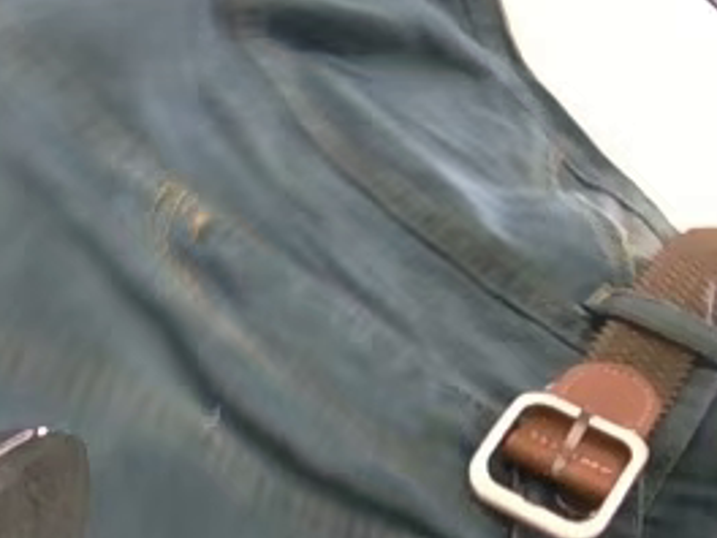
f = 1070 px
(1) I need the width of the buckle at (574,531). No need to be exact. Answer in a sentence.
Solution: The real-world width of the buckle at (574,531) is close to 4 cm.
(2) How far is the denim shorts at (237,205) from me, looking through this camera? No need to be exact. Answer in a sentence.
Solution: Along the camera's viewing axis, the denim shorts at (237,205) is 32 cm out.
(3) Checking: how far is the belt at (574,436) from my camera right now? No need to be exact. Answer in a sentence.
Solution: The z-distance from the camera to the belt at (574,436) is 30 cm.
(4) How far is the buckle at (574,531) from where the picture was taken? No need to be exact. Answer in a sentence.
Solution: Looking through the camera, the buckle at (574,531) is about 28 cm away.
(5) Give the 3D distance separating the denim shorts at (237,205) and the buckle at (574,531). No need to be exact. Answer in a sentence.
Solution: The vector from the denim shorts at (237,205) to the buckle at (574,531) has a length of 14 cm.
